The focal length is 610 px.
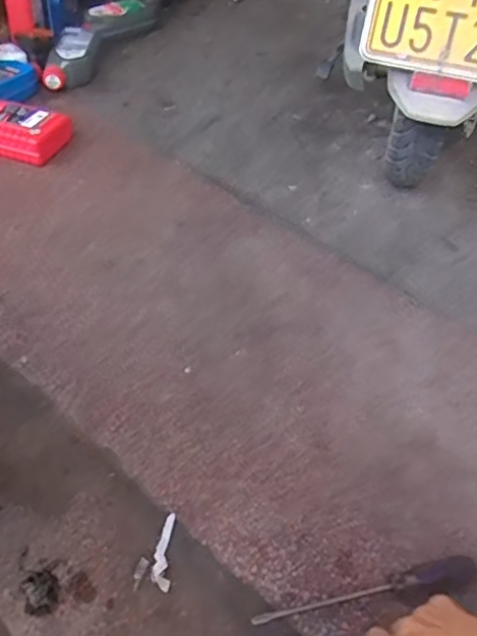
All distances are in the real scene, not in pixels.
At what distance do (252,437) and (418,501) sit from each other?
0.676ft

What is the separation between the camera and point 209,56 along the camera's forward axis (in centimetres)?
145.1

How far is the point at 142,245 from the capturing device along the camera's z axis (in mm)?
972

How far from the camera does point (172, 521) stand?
2.226 ft

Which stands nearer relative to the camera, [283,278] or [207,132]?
[283,278]

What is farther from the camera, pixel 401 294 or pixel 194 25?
pixel 194 25

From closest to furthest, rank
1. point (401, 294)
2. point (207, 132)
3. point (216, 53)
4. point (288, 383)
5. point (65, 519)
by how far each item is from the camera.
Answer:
point (65, 519), point (288, 383), point (401, 294), point (207, 132), point (216, 53)

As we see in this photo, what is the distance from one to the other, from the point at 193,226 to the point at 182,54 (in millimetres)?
654

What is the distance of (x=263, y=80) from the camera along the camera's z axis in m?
1.384

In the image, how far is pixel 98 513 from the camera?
68.7cm

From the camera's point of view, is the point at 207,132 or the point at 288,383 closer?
the point at 288,383

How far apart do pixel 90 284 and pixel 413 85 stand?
1.800 ft

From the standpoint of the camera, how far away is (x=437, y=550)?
676 millimetres

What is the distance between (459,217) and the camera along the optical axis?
1.119 meters

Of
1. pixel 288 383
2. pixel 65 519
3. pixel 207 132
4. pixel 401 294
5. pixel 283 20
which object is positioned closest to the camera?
pixel 65 519

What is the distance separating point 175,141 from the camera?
1.184m

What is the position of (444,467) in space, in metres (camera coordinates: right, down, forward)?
(0.254, 0.184, 0.753)

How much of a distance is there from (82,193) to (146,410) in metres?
0.460

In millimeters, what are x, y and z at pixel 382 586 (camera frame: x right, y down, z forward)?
(145, 268, 621)

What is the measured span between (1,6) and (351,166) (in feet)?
2.600

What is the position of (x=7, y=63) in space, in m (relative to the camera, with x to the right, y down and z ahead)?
(-0.464, -0.512, 1.217)

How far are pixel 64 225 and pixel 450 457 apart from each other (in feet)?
2.213

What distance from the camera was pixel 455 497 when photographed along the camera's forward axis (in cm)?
72.7
